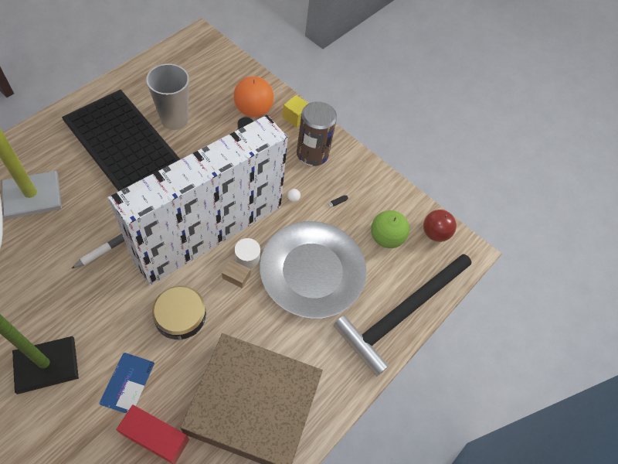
<question>What is the distance between the camera and the plate at (313, 269), in cm?</question>
<answer>98.8</answer>
<question>How much is the distance from the plate at (313, 269) to pixel (248, 209), in cm?</question>
<answer>15.8</answer>
<question>Along the viewing direction, how far away is pixel (90, 455), in cm?</question>
<answer>80.9</answer>
<question>Looking from the camera, how much further away is pixel (341, 449) than the card at (127, 383), in cm?</question>
<answer>85.1</answer>
<question>How far is pixel (248, 209) from me, looking through this camera, in cm?</question>
<answer>96.8</answer>
<question>Depth estimate for the box at (252, 402), please. (in cm)</question>
<answer>81.4</answer>
